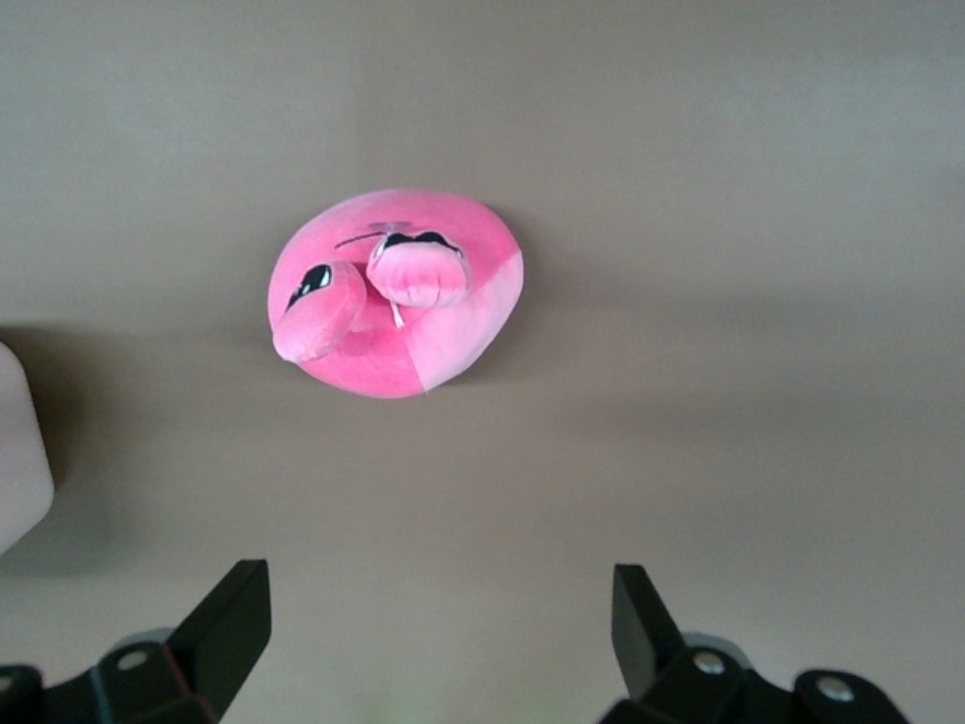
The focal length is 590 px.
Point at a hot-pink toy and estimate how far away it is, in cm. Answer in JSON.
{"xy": [397, 285], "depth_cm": 30.1}
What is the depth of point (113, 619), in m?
0.602
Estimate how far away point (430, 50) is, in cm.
43.8
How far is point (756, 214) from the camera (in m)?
0.470
